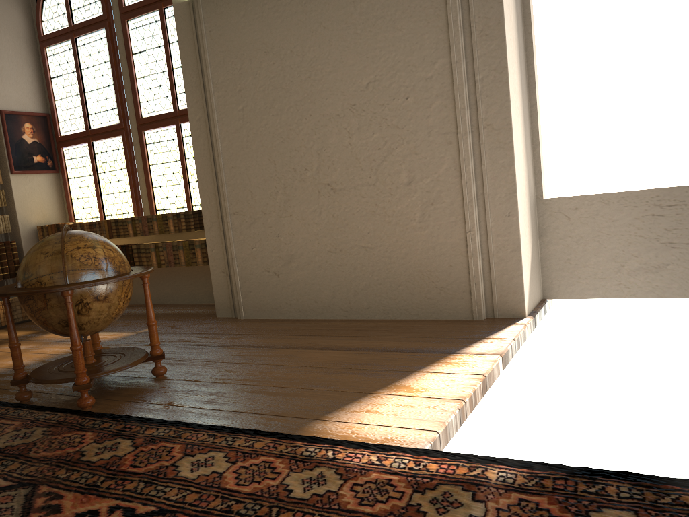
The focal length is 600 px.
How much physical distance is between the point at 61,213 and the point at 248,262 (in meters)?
4.73

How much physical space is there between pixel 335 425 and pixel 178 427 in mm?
1070

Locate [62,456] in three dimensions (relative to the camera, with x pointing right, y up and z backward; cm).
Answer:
(-174, -115, -369)

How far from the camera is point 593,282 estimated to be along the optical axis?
21.4 feet

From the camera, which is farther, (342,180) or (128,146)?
(128,146)

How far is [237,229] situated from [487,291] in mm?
3175

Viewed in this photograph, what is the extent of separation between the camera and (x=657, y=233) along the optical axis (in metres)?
6.16

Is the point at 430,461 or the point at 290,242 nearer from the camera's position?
the point at 430,461

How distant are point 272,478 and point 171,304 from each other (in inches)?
269

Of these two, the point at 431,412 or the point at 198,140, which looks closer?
the point at 431,412

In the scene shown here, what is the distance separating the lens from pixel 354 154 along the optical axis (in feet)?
21.4

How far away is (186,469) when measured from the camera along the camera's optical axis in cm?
331

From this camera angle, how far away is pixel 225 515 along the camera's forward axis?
2769 millimetres

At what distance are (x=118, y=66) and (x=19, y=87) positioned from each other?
1.87m

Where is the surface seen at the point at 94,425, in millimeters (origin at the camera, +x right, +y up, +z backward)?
(-1759, -1092, -4197)

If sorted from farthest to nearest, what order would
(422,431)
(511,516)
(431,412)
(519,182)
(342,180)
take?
(342,180)
(519,182)
(431,412)
(422,431)
(511,516)

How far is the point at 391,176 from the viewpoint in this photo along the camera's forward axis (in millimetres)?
6359

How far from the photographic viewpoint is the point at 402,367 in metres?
4.84

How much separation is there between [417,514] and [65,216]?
9515mm

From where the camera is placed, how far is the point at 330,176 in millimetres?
6708

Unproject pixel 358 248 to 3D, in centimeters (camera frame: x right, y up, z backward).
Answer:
(15, 25, -669)

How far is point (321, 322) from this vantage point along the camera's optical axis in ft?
22.6

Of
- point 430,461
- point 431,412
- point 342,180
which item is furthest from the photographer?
point 342,180
